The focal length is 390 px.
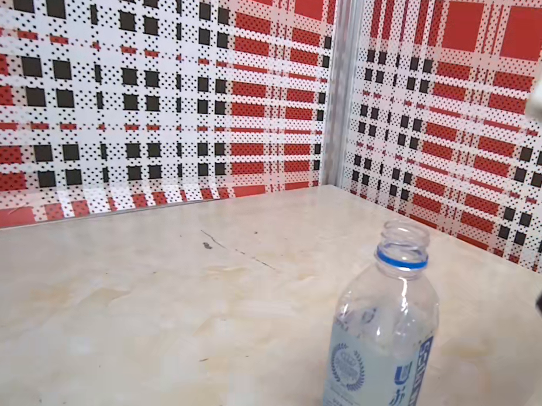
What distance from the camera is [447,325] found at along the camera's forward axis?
40.1 centimetres

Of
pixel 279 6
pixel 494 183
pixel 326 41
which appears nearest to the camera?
pixel 494 183

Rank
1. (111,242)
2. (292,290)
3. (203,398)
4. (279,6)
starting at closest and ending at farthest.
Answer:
(203,398)
(292,290)
(111,242)
(279,6)

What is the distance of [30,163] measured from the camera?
2.093 feet

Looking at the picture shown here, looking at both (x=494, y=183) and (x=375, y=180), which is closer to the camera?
(x=494, y=183)

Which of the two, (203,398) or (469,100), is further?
(469,100)

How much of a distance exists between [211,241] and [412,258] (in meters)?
0.403

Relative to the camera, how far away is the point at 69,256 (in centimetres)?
52.5

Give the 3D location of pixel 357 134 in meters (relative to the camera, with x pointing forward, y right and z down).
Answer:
(0.871, 0.192, -0.141)

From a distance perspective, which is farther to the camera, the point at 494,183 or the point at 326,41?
the point at 326,41

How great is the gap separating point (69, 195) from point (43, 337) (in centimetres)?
32.4

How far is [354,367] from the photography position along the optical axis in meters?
0.223

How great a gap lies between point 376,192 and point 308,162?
162 millimetres

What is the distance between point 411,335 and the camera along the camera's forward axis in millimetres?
208

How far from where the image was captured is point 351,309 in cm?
22.6

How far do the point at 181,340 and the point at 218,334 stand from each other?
3.1cm

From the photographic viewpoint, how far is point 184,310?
16.82 inches

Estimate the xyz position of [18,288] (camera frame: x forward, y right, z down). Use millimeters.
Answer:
(459, -229, 81)

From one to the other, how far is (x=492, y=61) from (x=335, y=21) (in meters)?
0.335

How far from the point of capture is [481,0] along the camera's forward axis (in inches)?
24.45

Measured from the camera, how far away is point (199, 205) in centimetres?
70.0

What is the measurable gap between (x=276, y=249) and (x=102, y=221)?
0.754 ft

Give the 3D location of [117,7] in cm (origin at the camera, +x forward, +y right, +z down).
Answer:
(63.4, -18.4, -23.5)
